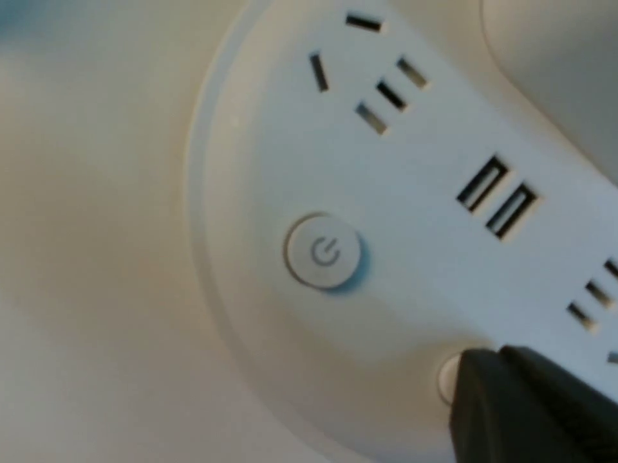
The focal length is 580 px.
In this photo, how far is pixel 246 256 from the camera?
0.118 m

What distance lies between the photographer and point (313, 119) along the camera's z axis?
4.64 inches

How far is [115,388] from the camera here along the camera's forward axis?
0.141m

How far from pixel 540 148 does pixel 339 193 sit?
0.044m

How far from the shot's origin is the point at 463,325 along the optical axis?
4.90 inches

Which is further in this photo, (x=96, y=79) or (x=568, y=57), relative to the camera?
(x=96, y=79)

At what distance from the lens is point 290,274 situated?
118 millimetres

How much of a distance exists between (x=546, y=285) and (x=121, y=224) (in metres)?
0.098

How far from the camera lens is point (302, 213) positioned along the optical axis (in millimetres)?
118

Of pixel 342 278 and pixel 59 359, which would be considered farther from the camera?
pixel 59 359

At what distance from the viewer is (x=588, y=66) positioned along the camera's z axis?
104 millimetres

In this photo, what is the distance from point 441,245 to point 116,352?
0.081m

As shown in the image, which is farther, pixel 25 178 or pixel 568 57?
pixel 25 178

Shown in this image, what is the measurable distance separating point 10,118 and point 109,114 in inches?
0.90

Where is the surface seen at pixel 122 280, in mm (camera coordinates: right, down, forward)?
(-46, 12, 140)

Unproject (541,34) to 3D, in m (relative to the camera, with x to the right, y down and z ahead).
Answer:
(0.041, -0.035, 0.107)

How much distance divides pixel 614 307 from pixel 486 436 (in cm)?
5.1

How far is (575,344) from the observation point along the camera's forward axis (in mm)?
129

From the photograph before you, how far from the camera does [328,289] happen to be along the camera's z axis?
12.0cm

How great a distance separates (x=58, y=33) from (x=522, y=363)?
124mm

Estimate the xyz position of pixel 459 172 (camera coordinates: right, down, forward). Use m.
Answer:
(0.031, -0.012, 0.123)
